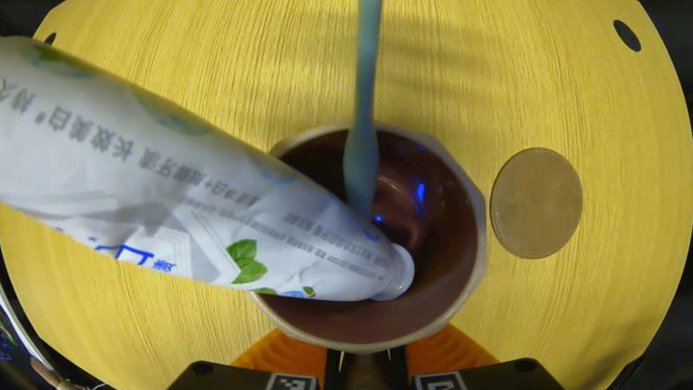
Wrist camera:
What distance separates point (474, 315) from the camera (cm)? 21.8 cm
depth of point (573, 311)
In cm, please. 22.0 cm
Is point (528, 347) more than 10 cm from where the picture was taken? Reply YES or NO. YES
Camera distance of point (173, 66) (cm)? 20.5 cm
Estimate, in the real 3D scene, the distance from point (468, 8) to point (198, 5). In cm, please. 26.1 cm
How far away from the viewer does point (516, 291) sit (cm)? 21.7 cm
